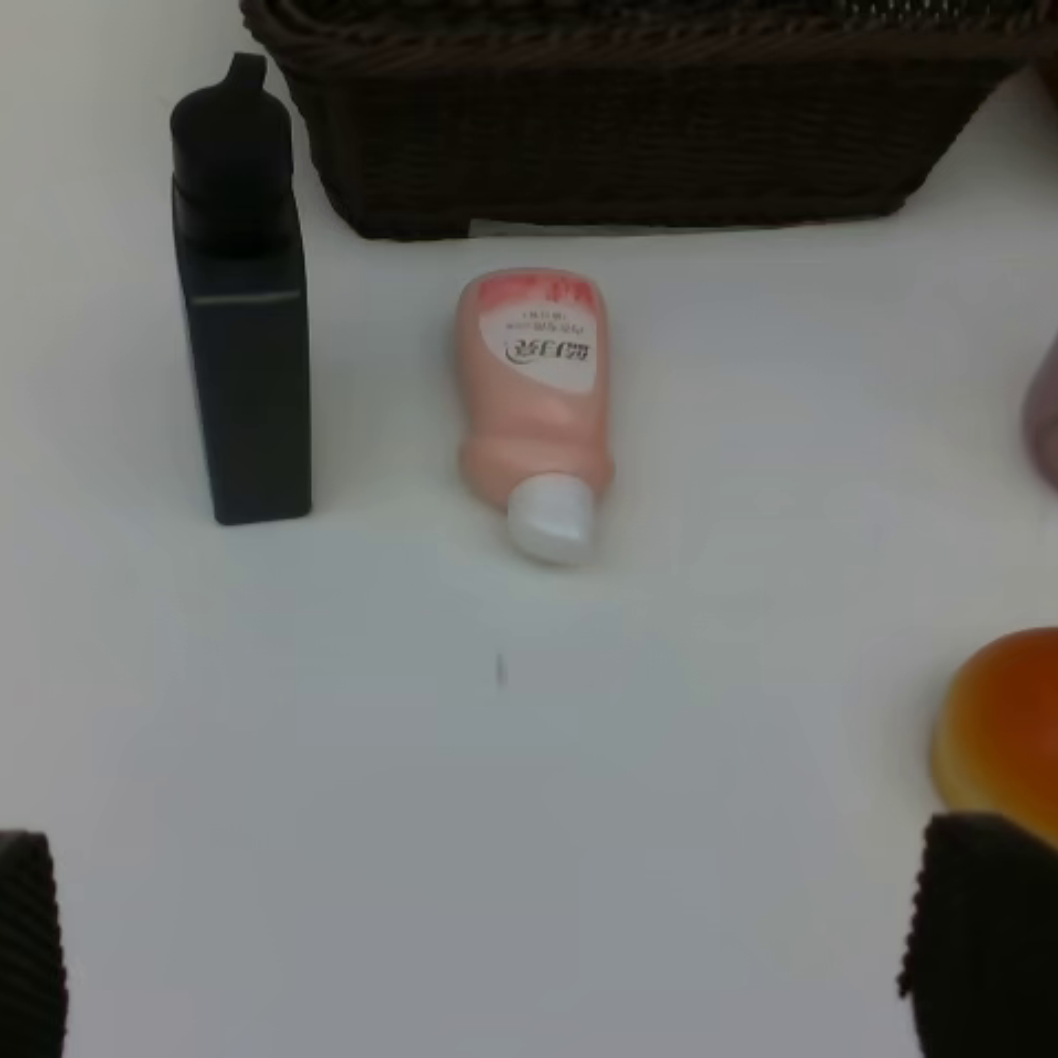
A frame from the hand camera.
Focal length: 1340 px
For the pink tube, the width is five centimetres.
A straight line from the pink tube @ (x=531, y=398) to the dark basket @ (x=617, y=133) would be twelve centimetres long.
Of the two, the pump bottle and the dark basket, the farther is the dark basket.
